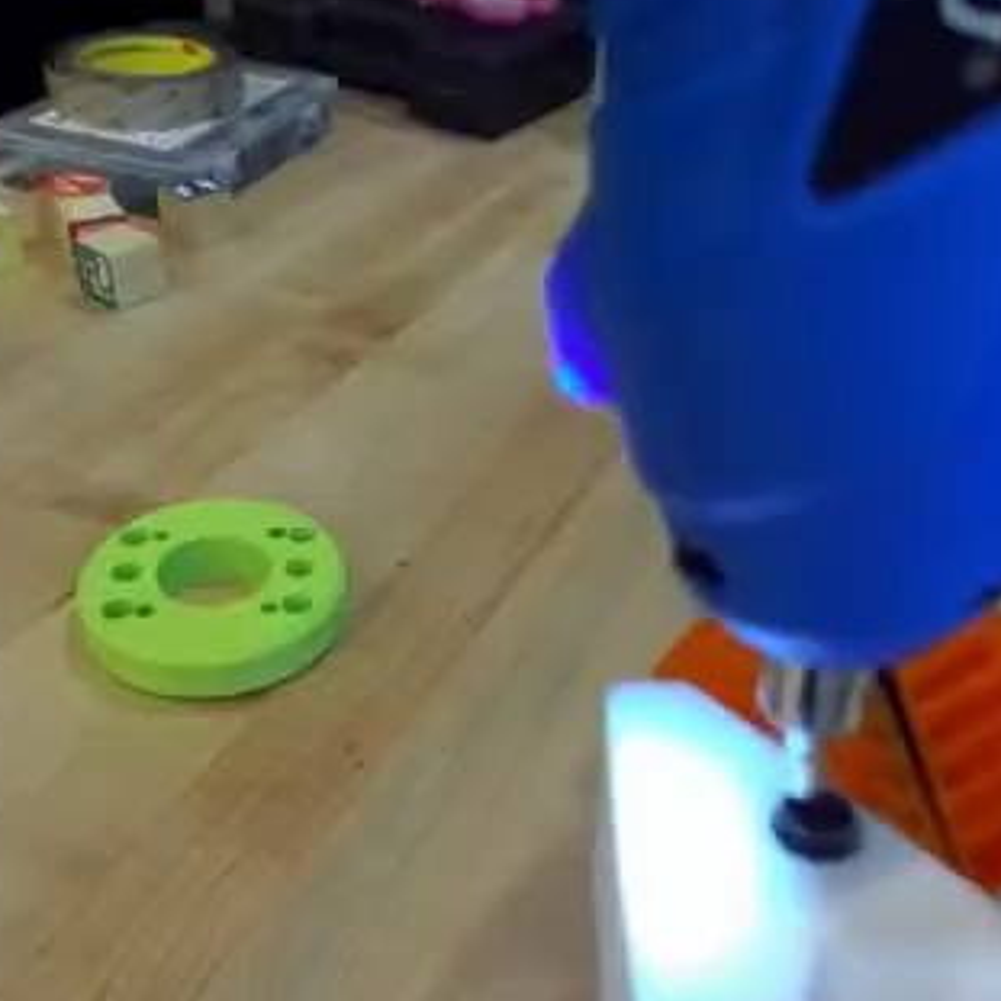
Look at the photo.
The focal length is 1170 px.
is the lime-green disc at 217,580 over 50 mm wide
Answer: Yes
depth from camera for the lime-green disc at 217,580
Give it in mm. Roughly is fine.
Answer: 419 mm
